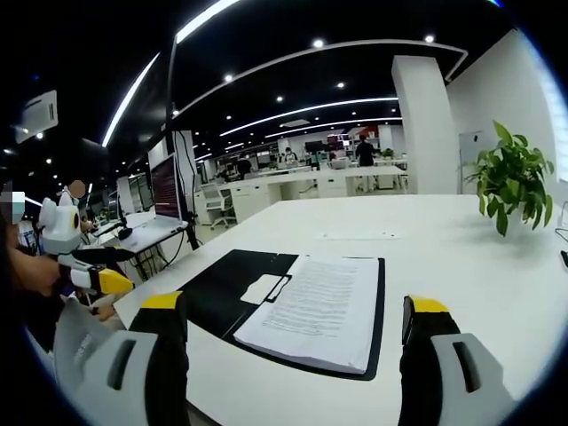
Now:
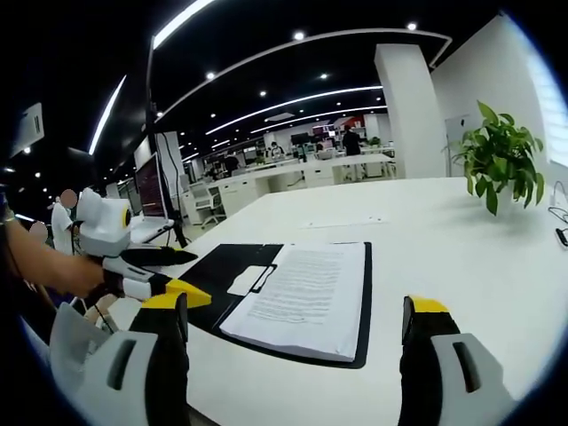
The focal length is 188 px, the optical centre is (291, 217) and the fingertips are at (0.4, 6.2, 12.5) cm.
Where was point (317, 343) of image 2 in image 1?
[330, 355]
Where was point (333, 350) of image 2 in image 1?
[346, 362]
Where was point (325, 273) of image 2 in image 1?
[339, 287]
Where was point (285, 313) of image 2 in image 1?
[300, 325]
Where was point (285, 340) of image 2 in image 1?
[299, 351]
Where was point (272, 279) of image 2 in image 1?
[288, 289]
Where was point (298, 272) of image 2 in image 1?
[313, 284]
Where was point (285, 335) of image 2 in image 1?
[300, 347]
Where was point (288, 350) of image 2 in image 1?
[303, 360]
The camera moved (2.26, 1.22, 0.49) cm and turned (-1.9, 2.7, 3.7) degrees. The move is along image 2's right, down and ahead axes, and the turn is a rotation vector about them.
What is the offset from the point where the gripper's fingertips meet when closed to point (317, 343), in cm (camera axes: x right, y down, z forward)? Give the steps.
In image 1: (330, 355)
Lens distortion: too large to triangulate
Depth by eye ~ 20.5 cm
Right of the camera ~ 3.4 cm
Down from the camera ~ 16.7 cm
Offset = (right, down, depth) - fingertips = (3.4, 16.7, 20.5) - (0.4, 6.2, 12.5) = (3.0, 10.5, 8.0) cm
Between the fingers? no
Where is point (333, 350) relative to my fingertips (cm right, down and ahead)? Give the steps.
In image 1: (346, 362)
Lens distortion: too large to triangulate
Depth by eye ~ 18.9 cm
Right of the camera ~ 5.3 cm
Down from the camera ~ 16.7 cm
Offset = (right, down, depth) - fingertips = (5.3, 16.7, 18.9) - (0.4, 6.2, 12.5) = (4.9, 10.5, 6.4) cm
Between the fingers? no
